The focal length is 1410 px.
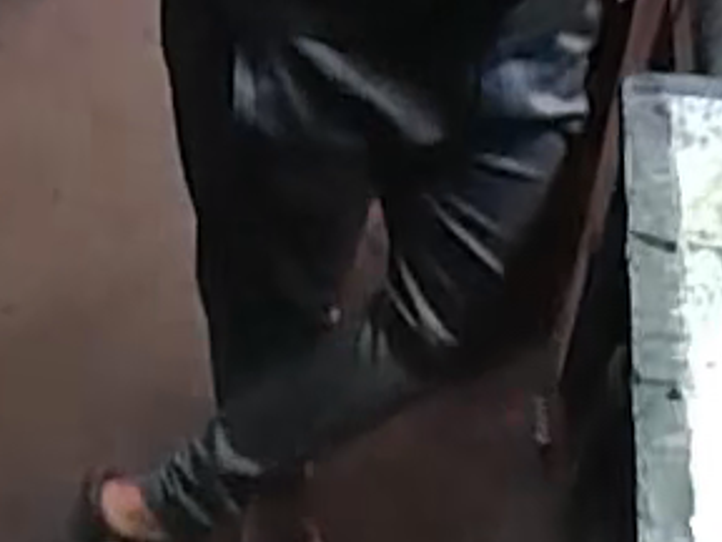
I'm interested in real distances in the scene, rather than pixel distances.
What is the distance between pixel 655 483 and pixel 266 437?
84.2cm

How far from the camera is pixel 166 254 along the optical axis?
7.539 ft

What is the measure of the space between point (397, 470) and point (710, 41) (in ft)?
2.714

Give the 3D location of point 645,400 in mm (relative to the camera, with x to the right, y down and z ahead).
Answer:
(162, 73, 795)

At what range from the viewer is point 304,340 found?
4.616ft

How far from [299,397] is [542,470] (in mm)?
417

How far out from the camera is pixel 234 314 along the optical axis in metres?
1.407

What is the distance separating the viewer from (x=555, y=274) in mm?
1756

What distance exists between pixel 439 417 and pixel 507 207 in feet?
1.884

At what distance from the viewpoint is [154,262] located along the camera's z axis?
7.435 ft

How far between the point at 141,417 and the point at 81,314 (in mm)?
230

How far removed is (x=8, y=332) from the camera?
2.076m

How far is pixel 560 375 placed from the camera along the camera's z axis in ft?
5.771

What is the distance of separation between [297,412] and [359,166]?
1.409 feet

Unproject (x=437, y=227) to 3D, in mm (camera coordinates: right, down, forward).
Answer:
(68, -38, 1238)

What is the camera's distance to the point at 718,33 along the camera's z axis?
3.689 ft

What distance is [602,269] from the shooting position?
67.92 inches

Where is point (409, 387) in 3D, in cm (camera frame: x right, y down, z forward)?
(5.0, 11.8, 142.9)
